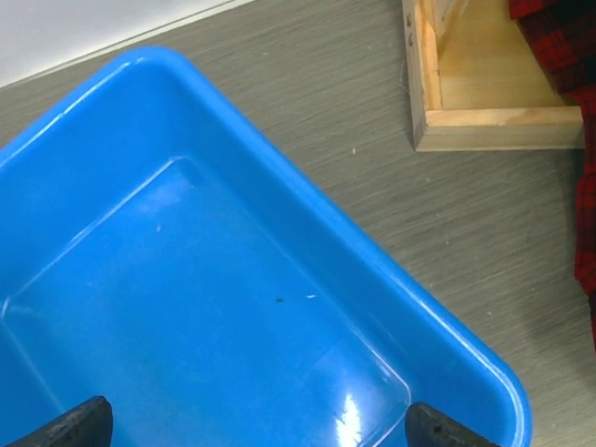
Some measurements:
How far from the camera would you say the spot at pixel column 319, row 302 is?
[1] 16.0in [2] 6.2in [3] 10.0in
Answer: [1]
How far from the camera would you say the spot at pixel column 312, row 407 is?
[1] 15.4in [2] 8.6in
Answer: [1]
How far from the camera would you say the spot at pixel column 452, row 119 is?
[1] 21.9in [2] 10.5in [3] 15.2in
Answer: [3]
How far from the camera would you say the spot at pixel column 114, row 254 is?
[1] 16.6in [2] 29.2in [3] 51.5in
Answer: [1]
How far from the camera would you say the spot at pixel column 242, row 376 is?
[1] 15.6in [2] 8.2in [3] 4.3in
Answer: [1]
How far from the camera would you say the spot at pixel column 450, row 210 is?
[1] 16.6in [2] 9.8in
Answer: [1]
